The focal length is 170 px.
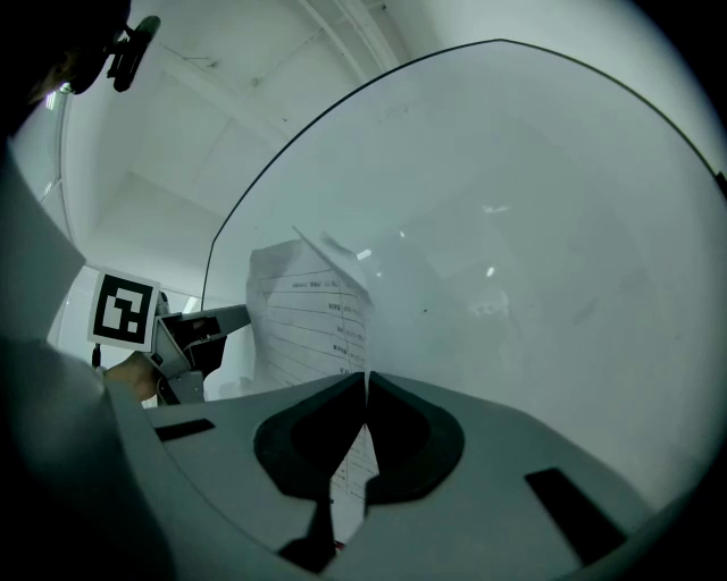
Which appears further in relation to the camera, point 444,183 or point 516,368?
point 444,183

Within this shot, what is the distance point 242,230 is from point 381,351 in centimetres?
43.6

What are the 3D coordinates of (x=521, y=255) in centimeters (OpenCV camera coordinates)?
(9.9, -2.1, 8.5)

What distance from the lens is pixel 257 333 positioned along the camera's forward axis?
196mm

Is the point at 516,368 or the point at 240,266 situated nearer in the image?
the point at 516,368

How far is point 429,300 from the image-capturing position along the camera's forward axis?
0.11 metres

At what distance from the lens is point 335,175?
20.1 cm

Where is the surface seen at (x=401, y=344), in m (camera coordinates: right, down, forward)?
(0.025, 0.038, 0.113)

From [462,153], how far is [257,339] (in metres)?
0.30

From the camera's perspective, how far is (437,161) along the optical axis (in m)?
0.13

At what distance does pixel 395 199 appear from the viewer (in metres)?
0.14

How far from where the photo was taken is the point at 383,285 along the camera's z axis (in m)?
0.13

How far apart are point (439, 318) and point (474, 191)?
10.0cm

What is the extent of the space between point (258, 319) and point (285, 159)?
382mm

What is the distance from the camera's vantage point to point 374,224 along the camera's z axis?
0.15m

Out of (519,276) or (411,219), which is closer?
(519,276)

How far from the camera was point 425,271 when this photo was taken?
116 mm

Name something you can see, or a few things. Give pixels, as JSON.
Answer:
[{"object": "paper", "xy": [309, 322]}]
